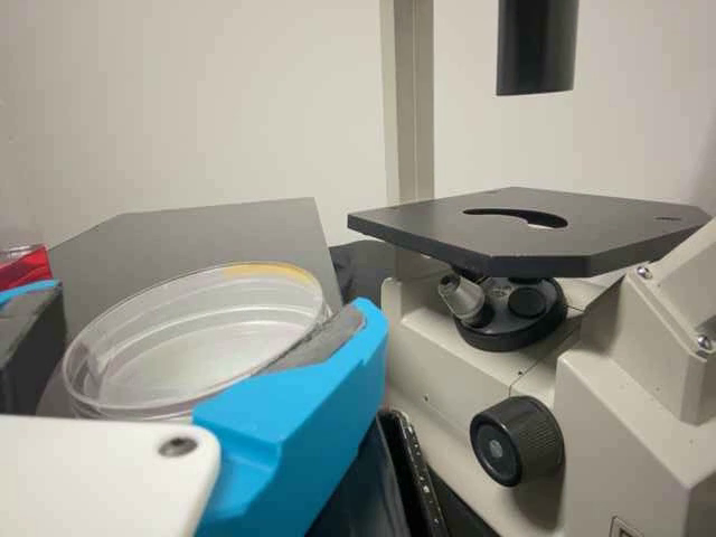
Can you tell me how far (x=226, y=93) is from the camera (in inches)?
33.32

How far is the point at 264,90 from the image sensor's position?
848mm

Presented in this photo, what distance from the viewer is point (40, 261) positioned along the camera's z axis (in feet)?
0.94

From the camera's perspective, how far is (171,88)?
841 millimetres
